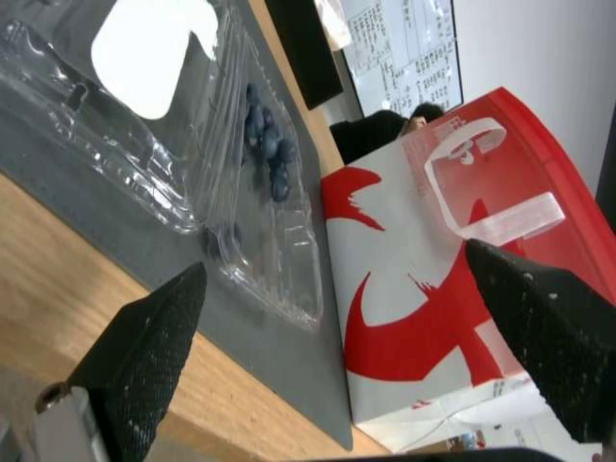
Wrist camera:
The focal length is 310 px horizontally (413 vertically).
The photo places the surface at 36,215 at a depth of 4 inches.
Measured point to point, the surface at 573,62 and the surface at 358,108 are 70 inches apart.
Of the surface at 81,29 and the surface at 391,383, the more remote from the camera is the surface at 391,383.
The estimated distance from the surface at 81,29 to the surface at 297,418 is 8 inches.
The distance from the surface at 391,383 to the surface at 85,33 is 13 inches.
